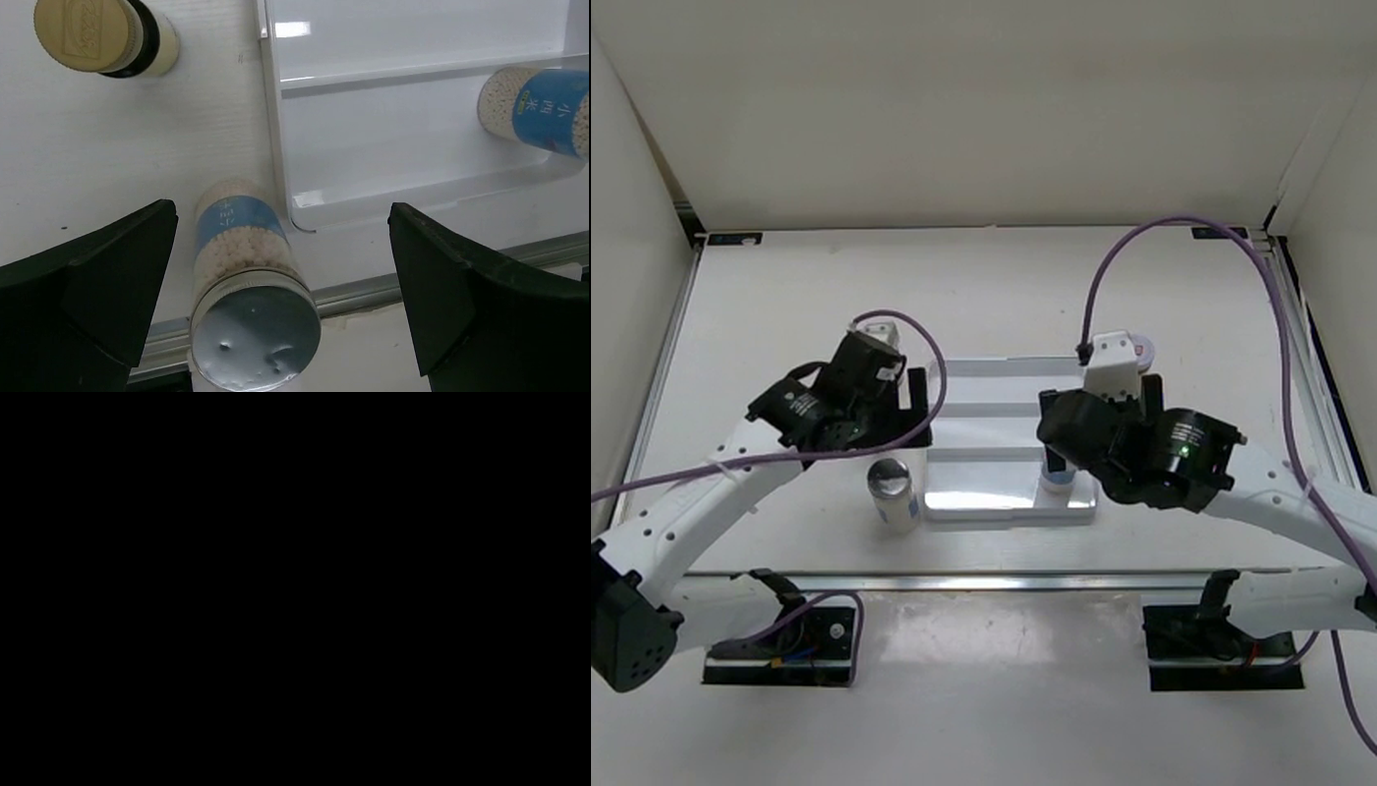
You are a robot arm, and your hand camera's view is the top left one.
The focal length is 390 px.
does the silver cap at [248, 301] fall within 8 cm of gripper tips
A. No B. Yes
B. Yes

